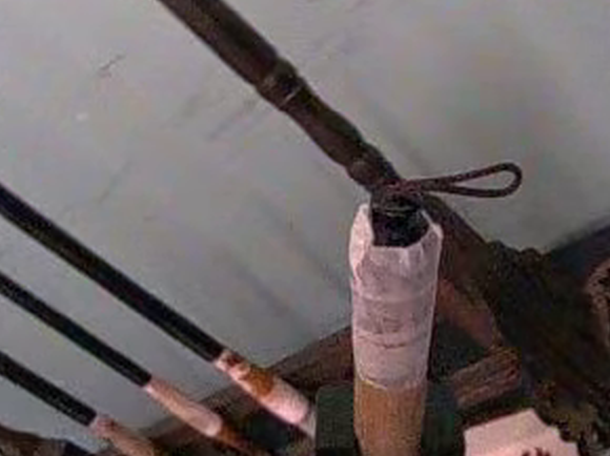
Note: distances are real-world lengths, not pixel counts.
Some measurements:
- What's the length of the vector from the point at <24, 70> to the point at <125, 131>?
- 5.7 cm
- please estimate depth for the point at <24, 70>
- 41.1 cm
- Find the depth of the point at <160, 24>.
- 37.6 cm
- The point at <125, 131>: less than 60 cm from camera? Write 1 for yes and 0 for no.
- 1
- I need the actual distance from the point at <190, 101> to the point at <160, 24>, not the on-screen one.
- 4.4 cm
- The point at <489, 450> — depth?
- 37.7 cm
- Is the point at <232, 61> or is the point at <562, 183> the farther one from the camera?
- the point at <562, 183>
